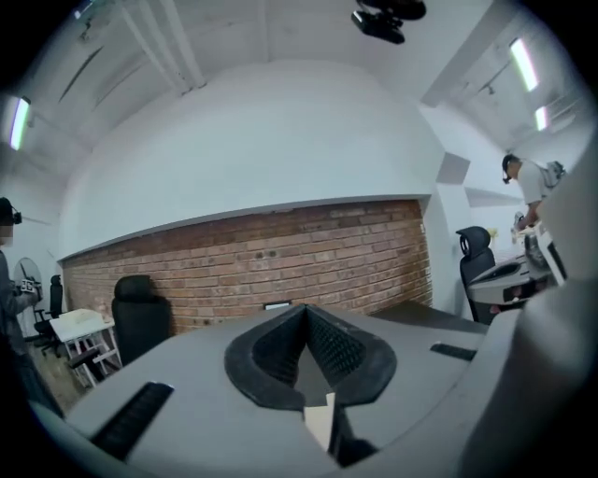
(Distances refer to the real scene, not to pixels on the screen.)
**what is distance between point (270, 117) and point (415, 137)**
98.3 cm

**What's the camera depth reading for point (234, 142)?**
66.2 cm

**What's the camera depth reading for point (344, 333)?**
6.5 cm

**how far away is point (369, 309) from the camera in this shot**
72.8 cm

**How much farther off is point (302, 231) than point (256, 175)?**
12.1 cm

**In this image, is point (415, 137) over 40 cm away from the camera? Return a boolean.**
true

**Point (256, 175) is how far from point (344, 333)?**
72.7 cm

